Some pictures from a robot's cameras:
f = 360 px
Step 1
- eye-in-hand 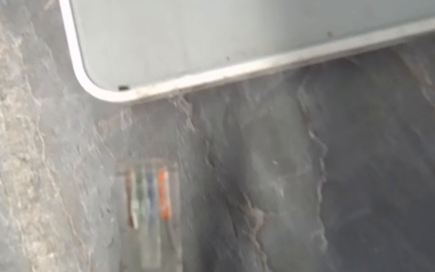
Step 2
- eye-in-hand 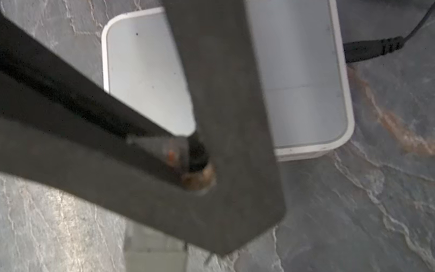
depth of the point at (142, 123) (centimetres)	7.2
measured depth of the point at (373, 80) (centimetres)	18.4
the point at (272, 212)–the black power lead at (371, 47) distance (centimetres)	14.4
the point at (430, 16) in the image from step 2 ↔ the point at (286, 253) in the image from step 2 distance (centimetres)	12.2
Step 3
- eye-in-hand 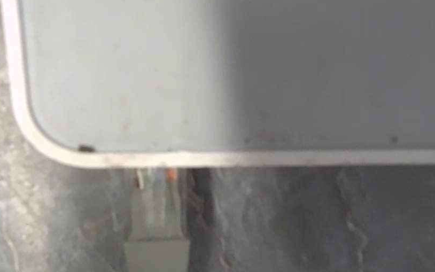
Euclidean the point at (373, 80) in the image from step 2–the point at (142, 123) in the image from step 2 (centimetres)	14.2
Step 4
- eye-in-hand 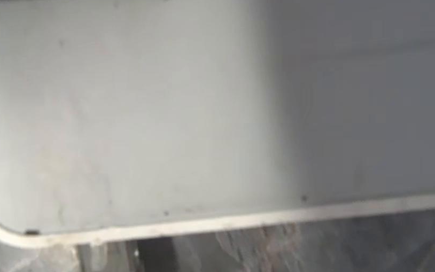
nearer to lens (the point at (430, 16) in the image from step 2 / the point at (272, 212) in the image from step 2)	point at (272, 212) in the image from step 2
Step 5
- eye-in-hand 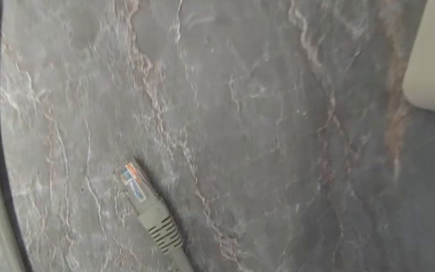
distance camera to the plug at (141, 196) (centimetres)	15.9
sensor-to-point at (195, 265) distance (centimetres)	17.2
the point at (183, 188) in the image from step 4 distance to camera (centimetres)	7.9
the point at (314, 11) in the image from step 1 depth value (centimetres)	9.3
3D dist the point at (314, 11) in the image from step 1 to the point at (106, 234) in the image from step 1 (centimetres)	8.2
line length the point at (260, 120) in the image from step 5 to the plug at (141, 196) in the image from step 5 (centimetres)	6.3
